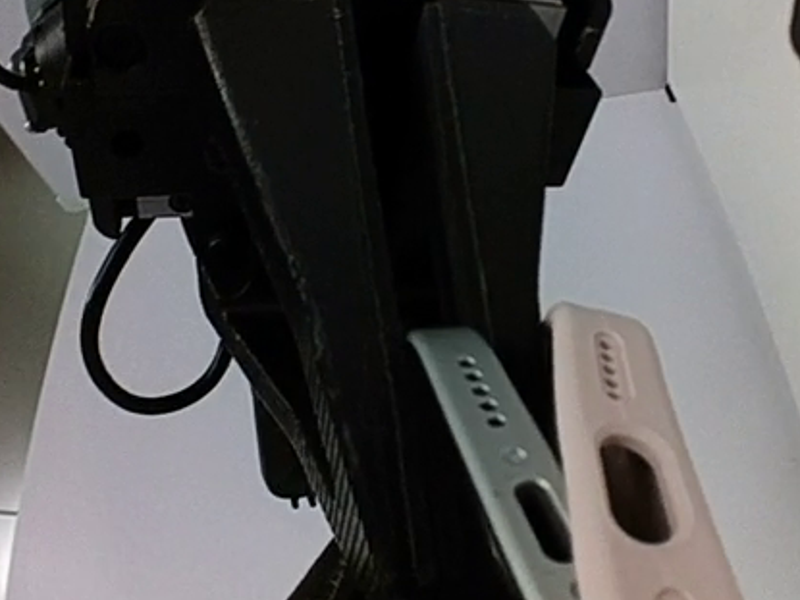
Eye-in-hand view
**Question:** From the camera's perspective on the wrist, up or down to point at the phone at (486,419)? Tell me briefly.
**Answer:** That's a move up.

